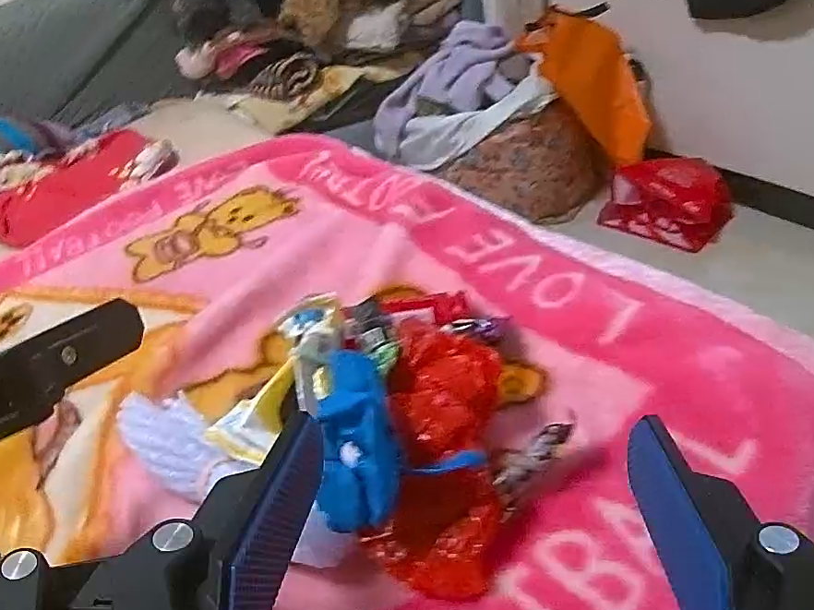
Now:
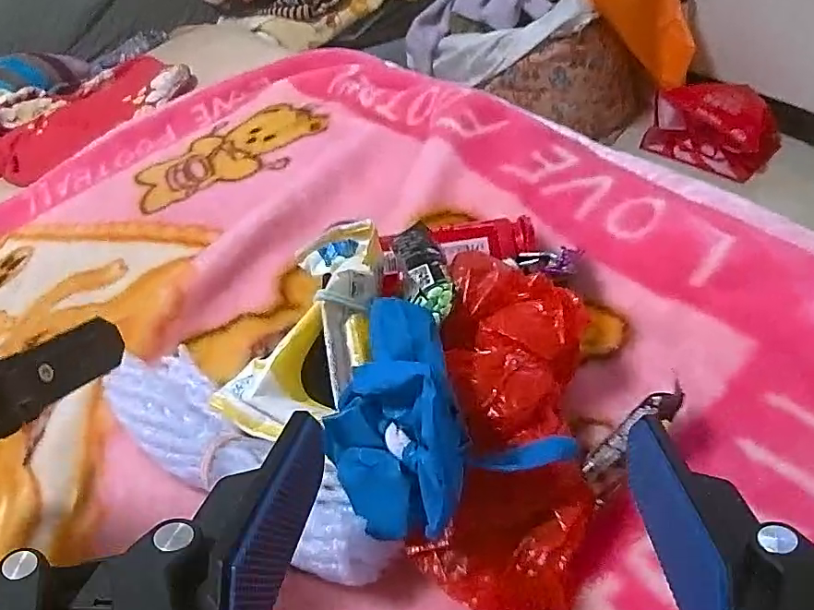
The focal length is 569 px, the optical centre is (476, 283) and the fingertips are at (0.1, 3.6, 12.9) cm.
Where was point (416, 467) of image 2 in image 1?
[364, 473]
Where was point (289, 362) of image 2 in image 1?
[269, 402]
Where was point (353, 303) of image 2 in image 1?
[319, 358]
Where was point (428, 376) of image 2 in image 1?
[371, 401]
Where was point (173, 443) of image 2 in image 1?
[176, 464]
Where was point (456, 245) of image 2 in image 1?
[404, 314]
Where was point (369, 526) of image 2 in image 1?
[330, 520]
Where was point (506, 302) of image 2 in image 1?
[437, 356]
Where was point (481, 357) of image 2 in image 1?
[416, 397]
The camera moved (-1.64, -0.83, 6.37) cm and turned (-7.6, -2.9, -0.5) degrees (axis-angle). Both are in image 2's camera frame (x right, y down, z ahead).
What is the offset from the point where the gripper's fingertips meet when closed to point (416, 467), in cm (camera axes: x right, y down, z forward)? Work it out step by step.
In image 1: (364, 473)
Lens distortion: too large to triangulate
Depth ≈ 16.0 cm
Right of the camera ≈ -1.8 cm
Down from the camera ≈ 5.4 cm
From the fingertips = (right, down, depth) - fingertips = (-1.8, 5.4, 16.0) - (0.1, 3.6, 12.9) = (-1.9, 1.8, 3.1) cm
Between the fingers? no
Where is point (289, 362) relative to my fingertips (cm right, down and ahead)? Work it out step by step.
In image 1: (269, 402)
Lens distortion: too large to triangulate
Depth ≈ 22.0 cm
Right of the camera ≈ -7.6 cm
Down from the camera ≈ 3.2 cm
From the fingertips = (right, down, depth) - fingertips = (-7.6, 3.2, 22.0) - (0.1, 3.6, 12.9) = (-7.7, -0.4, 9.1) cm
Between the fingers? no
